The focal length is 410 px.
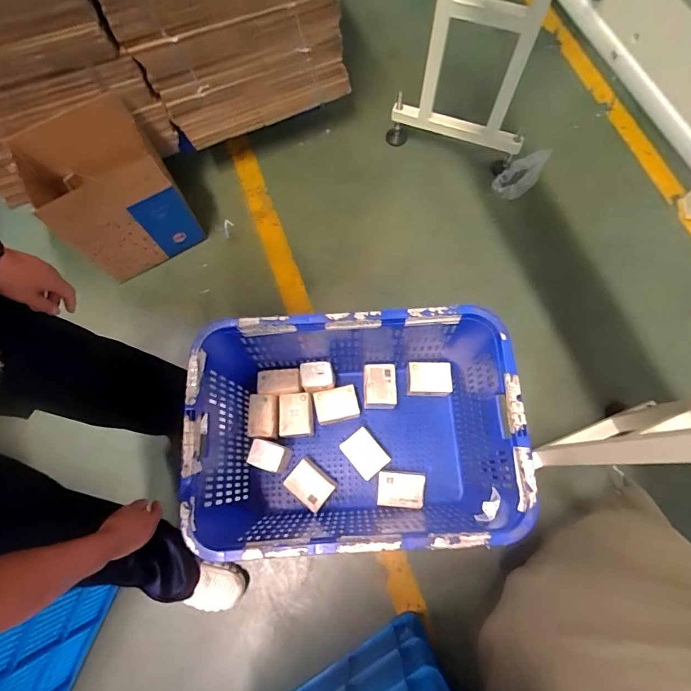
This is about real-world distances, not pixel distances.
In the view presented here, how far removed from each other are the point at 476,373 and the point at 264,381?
1.885 ft

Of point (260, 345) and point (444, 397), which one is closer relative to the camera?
point (260, 345)

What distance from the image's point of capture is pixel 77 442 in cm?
118.5

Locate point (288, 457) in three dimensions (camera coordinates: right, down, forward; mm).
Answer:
(-163, 325, 1169)

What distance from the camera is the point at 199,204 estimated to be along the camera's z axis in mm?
1416

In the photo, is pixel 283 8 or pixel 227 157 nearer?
pixel 283 8

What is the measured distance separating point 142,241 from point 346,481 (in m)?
0.939

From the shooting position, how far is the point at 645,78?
482mm

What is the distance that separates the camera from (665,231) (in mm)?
1402

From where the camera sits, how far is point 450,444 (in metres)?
1.155

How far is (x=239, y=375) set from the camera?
113.9cm

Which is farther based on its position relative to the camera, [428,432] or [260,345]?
[428,432]

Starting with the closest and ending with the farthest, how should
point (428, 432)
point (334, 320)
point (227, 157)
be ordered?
point (334, 320), point (428, 432), point (227, 157)

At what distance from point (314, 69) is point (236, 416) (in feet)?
3.542

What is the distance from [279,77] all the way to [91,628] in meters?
1.647

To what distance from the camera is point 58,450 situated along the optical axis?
116.1cm

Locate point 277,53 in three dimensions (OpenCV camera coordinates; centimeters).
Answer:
(-19.7, -85.0, 121.2)

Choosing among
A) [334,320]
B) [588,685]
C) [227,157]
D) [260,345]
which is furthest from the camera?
[227,157]

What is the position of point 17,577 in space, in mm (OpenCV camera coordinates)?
(-324, 230, 400)

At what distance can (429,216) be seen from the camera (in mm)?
1484

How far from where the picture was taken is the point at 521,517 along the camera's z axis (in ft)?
2.658

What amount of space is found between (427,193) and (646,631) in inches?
52.07

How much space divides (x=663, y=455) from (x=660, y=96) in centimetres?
49.2
